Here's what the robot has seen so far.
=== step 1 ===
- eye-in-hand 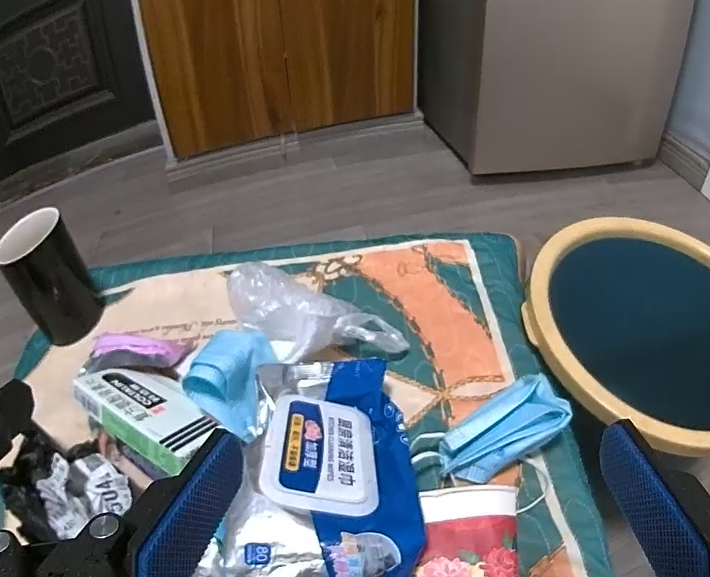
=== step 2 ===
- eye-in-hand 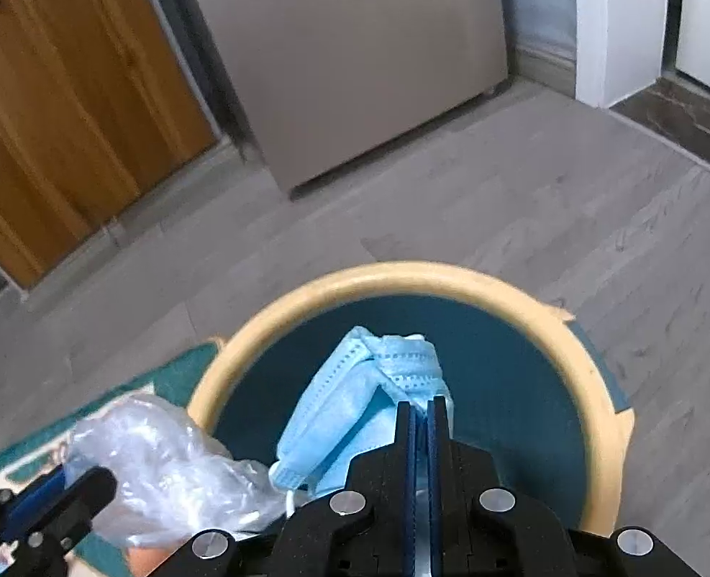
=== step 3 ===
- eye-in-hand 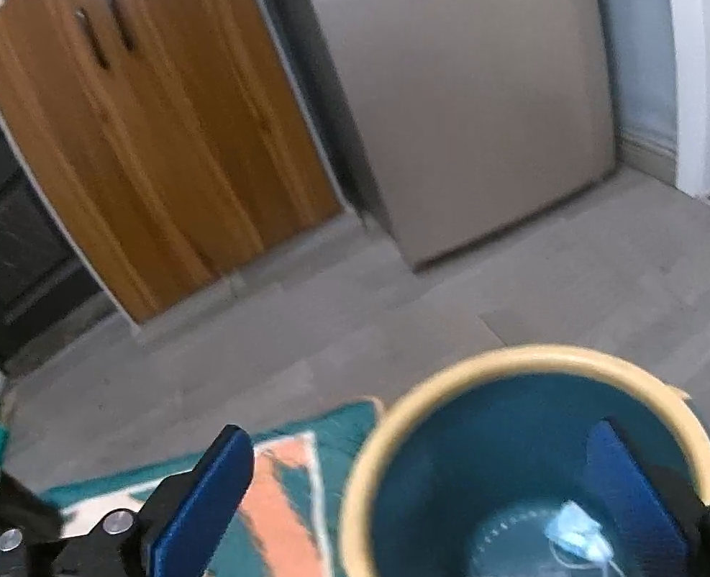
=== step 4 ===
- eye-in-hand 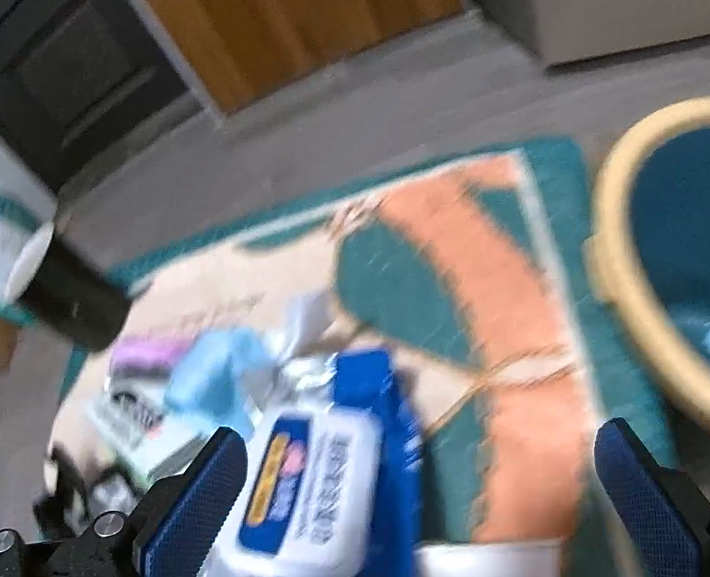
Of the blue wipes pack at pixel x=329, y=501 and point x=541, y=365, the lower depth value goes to the blue wipes pack at pixel x=329, y=501.
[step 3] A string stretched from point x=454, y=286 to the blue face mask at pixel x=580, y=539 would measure 528 millimetres.
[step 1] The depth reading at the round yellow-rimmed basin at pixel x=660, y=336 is 313 millimetres.
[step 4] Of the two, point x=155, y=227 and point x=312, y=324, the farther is point x=155, y=227.
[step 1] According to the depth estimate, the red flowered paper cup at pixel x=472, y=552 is 196 millimetres from the camera.
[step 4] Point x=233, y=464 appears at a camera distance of 105 millimetres.
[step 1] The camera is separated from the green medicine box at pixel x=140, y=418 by 261 millimetres.
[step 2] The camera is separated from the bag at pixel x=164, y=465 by 165 millimetres.
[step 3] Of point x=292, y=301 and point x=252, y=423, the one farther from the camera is point x=292, y=301.
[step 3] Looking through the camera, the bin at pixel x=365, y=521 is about 277 millimetres away.
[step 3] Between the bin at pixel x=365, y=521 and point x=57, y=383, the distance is 1351 millimetres.
